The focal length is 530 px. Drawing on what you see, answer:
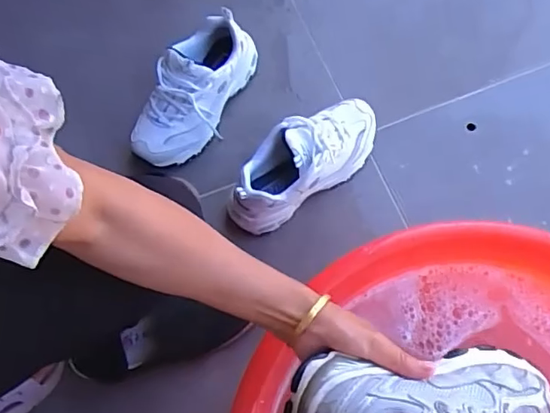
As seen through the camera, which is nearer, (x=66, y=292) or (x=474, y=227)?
(x=474, y=227)

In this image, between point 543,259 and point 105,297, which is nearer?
point 543,259

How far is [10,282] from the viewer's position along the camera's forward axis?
65.7cm

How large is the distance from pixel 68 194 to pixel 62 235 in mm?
96

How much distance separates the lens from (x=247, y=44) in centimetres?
78.5

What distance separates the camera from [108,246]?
0.422 m

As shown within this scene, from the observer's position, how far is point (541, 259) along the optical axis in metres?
0.592

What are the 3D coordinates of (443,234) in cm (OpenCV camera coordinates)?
(18.8, 3.1, 59.2)

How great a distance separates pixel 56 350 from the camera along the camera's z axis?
2.236ft

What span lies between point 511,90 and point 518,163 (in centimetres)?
12.0

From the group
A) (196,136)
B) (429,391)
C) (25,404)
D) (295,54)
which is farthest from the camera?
(295,54)

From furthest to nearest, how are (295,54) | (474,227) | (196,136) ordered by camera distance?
(295,54) > (196,136) > (474,227)

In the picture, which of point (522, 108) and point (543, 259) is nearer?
point (543, 259)

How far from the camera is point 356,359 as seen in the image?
1.521ft

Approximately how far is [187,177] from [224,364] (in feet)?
0.888

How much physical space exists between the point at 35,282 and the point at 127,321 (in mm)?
123

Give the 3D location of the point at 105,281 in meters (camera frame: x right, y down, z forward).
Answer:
(-0.215, 0.095, 0.676)

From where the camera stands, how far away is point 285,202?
699 mm

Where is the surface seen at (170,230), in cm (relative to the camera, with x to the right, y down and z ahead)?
(-8.7, 2.0, 44.2)

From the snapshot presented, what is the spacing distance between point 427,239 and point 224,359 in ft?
0.983

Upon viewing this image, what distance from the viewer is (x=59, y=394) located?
0.673 meters

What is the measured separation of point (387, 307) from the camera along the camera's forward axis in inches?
24.42

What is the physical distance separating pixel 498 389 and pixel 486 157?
0.410 metres
